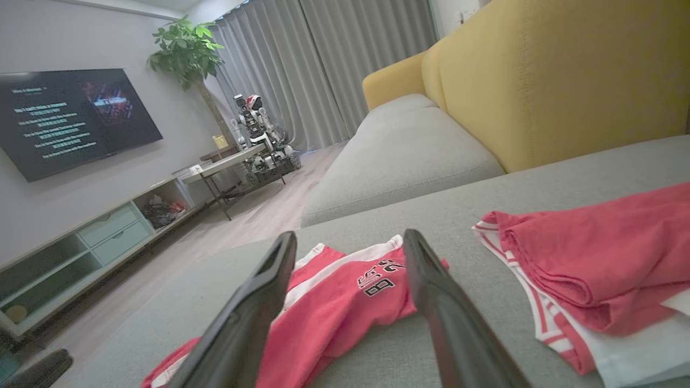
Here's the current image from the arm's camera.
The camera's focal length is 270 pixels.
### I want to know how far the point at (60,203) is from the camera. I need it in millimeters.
1790 mm.

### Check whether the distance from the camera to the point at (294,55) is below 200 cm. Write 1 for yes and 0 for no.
0

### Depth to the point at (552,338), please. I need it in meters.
0.185 m.

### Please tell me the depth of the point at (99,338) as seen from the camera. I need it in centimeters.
116.7 cm.

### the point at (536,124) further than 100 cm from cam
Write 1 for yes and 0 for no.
0

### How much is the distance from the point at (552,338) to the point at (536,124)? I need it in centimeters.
46.2 cm.

